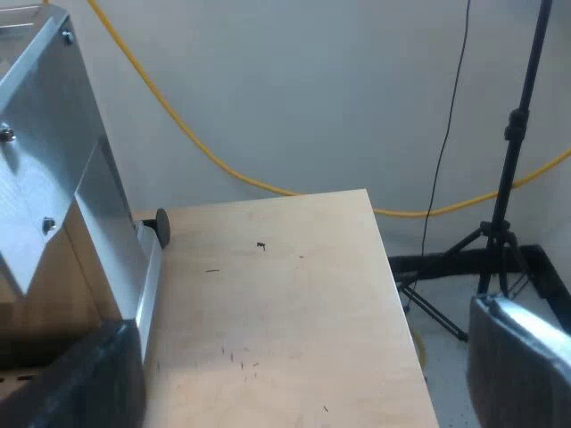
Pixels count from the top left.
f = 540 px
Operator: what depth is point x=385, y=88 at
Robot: Point x=385, y=88 sits about 1.188 metres away.
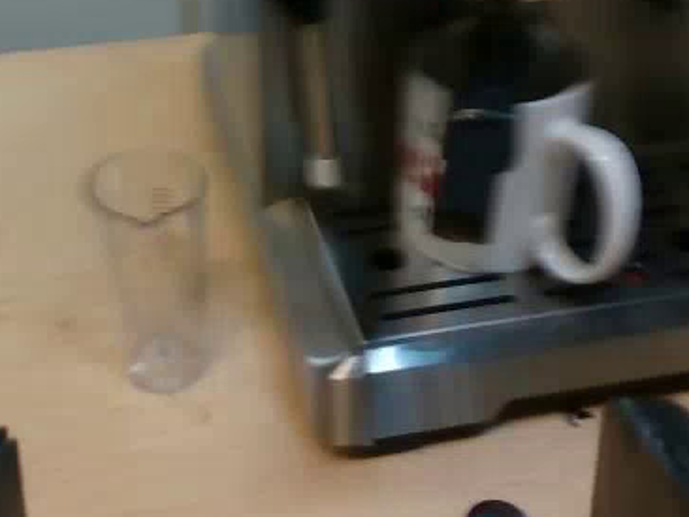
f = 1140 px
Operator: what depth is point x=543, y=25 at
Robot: Point x=543, y=25 sits about 0.495 metres away.
